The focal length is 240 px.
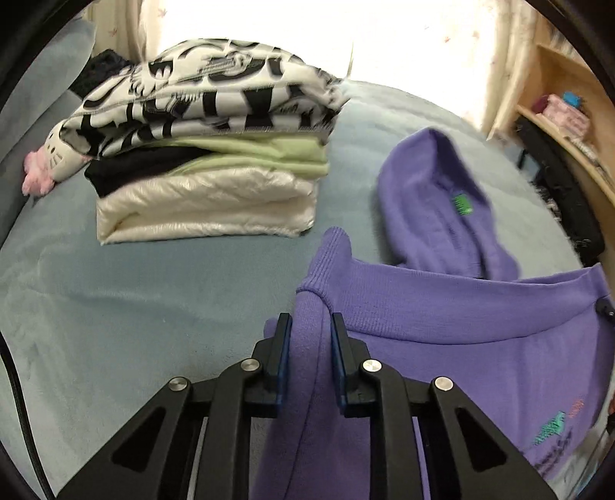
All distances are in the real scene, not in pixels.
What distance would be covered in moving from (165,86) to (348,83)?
2.933 feet

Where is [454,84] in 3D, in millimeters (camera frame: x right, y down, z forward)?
(726, -866, 739)

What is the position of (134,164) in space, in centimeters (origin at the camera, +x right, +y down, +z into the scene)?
(-16.4, -9.2, 16.7)

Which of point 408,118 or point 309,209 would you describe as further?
point 408,118

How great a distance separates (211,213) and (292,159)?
0.09 m

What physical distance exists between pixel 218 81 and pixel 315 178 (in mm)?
131

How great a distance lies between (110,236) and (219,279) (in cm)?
16.3

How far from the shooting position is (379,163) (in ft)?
1.19

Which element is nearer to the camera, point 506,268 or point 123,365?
point 123,365

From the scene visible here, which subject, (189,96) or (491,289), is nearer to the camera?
(189,96)

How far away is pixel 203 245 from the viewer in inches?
8.90

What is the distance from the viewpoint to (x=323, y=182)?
0.31 m

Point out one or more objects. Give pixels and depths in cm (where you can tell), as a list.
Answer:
- blue-grey bed (135, 308): 17.3 cm
- pink-and-white plush (46, 165)
- purple hoodie (442, 319)

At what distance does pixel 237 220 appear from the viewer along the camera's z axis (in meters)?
0.23

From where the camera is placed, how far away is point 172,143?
164 mm

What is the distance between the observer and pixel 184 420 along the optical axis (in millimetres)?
51

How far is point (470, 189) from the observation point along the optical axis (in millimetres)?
300

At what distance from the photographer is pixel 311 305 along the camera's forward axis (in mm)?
119
